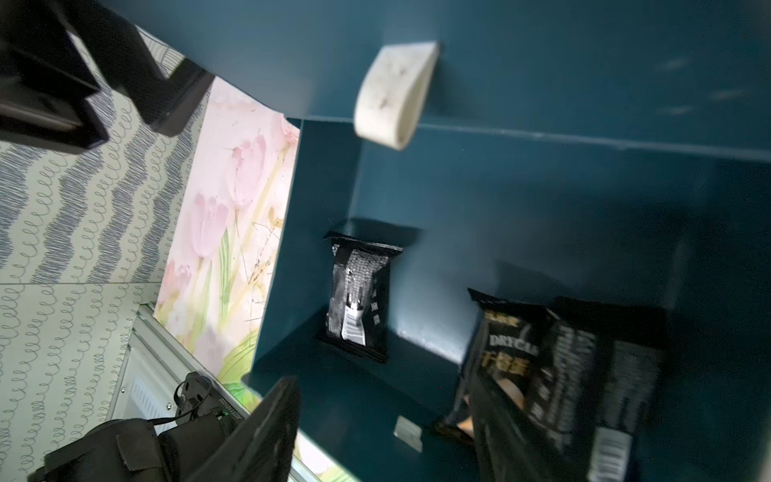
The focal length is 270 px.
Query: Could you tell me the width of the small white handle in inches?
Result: 0.6
